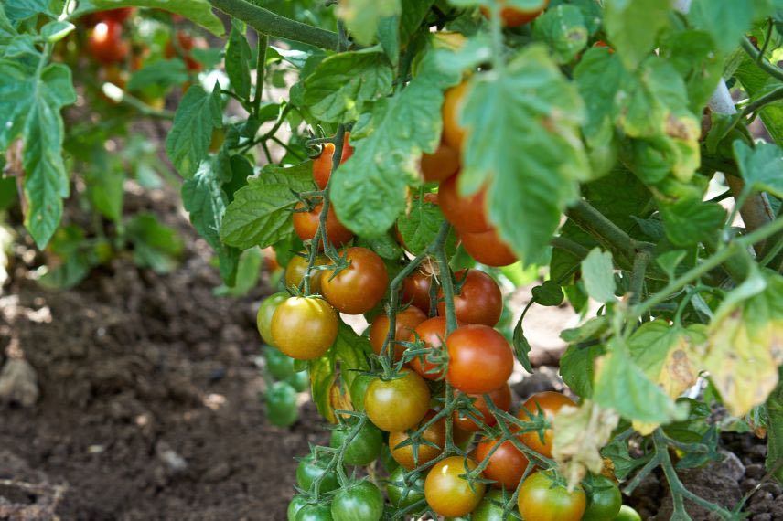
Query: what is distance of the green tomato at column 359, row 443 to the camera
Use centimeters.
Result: 64.4
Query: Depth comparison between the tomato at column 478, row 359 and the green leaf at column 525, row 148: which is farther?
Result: tomato
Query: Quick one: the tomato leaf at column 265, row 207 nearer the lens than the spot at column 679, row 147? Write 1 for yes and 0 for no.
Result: 0
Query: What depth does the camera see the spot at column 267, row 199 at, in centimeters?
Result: 66.4
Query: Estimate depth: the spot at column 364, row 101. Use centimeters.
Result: 55.7
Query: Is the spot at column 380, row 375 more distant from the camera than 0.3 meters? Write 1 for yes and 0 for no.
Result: 1
